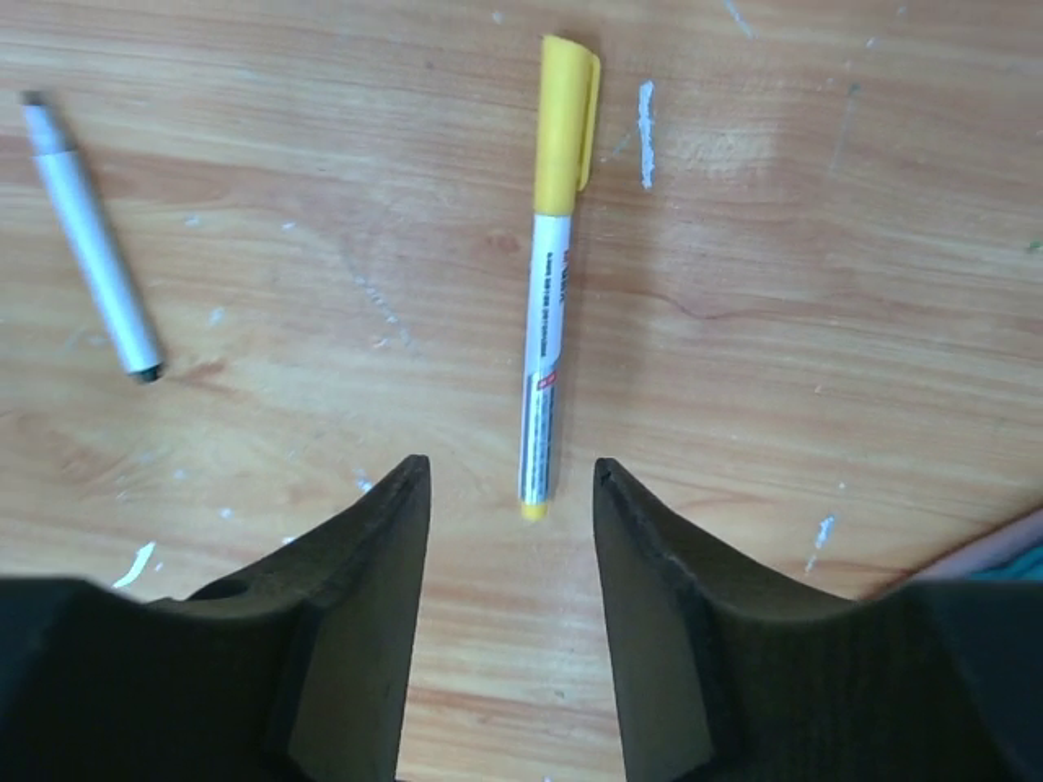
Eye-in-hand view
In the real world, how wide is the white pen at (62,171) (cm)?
1.2 cm

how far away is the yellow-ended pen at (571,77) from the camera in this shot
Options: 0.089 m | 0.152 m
0.152 m

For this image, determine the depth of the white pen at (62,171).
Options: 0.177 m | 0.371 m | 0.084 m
0.177 m

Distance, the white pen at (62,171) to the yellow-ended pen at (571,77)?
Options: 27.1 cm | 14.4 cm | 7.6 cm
14.4 cm

